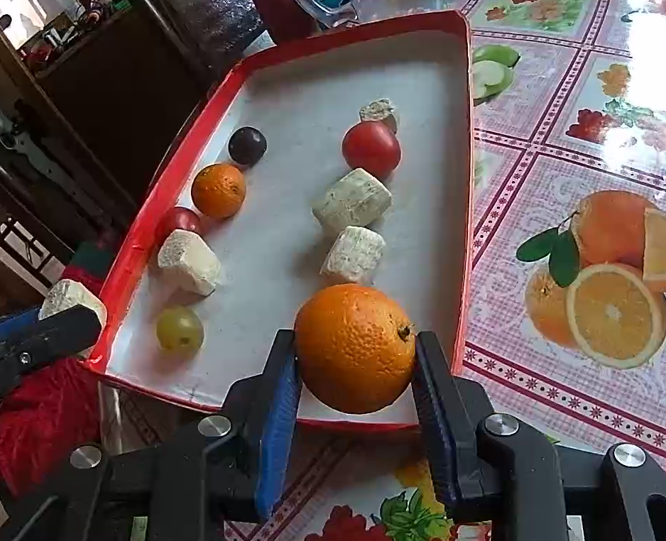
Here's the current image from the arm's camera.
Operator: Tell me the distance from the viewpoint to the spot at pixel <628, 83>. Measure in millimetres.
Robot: 214 mm or so.
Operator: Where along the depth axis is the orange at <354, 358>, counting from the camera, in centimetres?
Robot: Depth: 10.7 cm.
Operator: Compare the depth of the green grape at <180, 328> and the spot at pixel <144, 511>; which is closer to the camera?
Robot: Pretty sure it's the spot at pixel <144, 511>.
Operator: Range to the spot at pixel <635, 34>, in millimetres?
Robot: It's about 233 mm away.
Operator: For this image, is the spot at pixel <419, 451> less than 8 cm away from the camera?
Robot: No
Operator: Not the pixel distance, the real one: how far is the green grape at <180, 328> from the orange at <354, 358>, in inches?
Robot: Roughly 5.2 in in a straight line.
